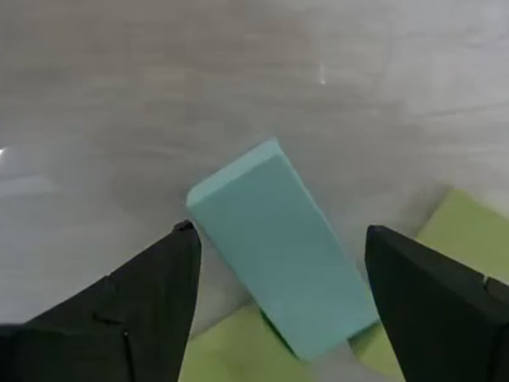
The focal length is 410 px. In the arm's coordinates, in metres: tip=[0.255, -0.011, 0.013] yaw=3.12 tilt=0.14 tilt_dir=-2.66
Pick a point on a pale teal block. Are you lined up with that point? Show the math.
Pale teal block: pixel (282, 250)
Going straight down, the gripper lands at: (285, 241)
Offset right in the image: about -0.001 m
Offset up in the image: about -0.002 m
Image right, in the arm's axes = (cos(yaw), sin(yaw)) = (cos(3.12), sin(3.12)) = (-1.000, 0.022)
Image up, in the arm's axes = (-sin(yaw), cos(yaw)) = (-0.022, -1.000)
Move = offset right * image right + offset up * image up = -0.001 * (-1.000, 0.022) + (-0.002) * (-0.022, -1.000) = (0.001, 0.002) m
Target = tip + move = (0.255, -0.011) + (0.001, 0.002) = (0.256, -0.009) m
Distance to move = sqrt(0.001^2 + 0.002^2) = 0.002 m
Lined up (within 0.02 m)? 0.002 < 0.02, so yes
